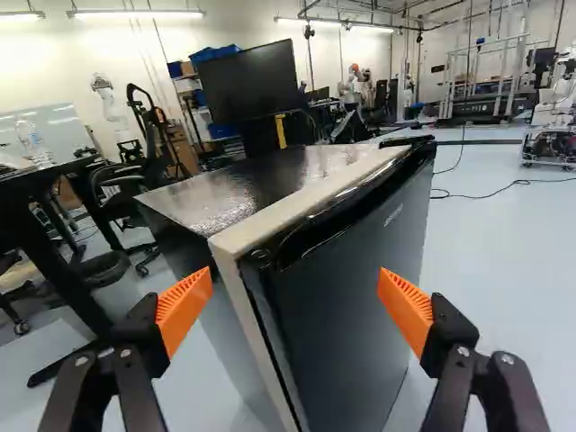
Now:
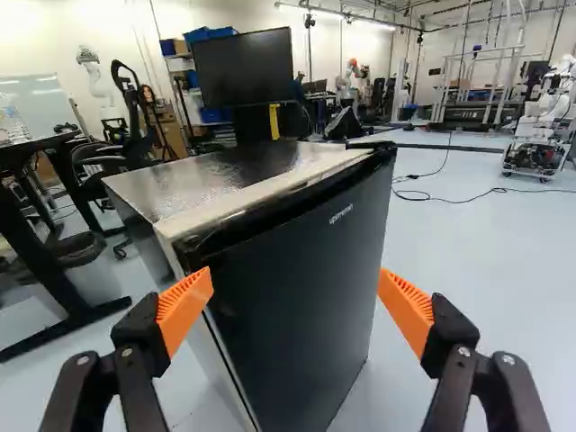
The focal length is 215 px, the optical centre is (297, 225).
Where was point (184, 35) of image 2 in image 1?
[190, 57]
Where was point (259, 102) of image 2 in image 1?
[265, 114]
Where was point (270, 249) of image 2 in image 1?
[333, 259]
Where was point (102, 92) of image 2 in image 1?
[116, 116]
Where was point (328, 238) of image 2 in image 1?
[381, 243]
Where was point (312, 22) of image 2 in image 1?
[312, 33]
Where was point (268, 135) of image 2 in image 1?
[276, 145]
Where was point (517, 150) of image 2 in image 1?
[535, 140]
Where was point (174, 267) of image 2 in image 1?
[228, 283]
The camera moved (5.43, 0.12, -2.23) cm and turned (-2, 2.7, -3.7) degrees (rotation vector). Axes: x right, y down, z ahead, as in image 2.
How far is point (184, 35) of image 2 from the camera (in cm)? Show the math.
In image 1: (190, 57)
Lens distortion: small
Corrected for the turn = (190, 57) rotated by (2, -2.7, 3.7) degrees = (186, 33)
Parallax in x = 186 - 184 = 2 px, too small to triangulate
Depth ≈ 327.5 cm
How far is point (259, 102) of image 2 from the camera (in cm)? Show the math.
In image 1: (265, 114)
Lens distortion: small
Corrected for the turn = (265, 114) rotated by (2, -2.7, 3.7) degrees = (262, 101)
Parallax in x = 262 - 259 = 3 px, too small to triangulate
Depth ≈ 367.2 cm
